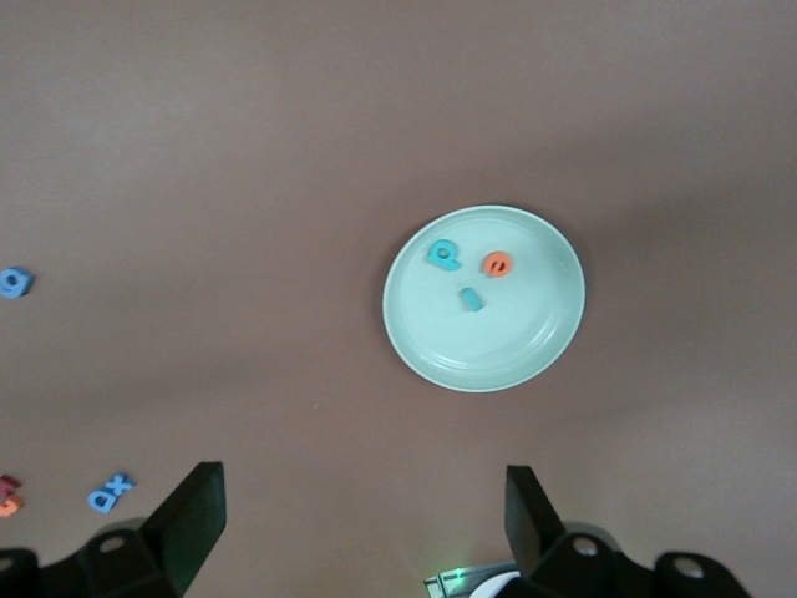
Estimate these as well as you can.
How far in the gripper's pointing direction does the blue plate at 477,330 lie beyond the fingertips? Approx. 34.4 centimeters
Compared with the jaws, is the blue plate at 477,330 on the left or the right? Right
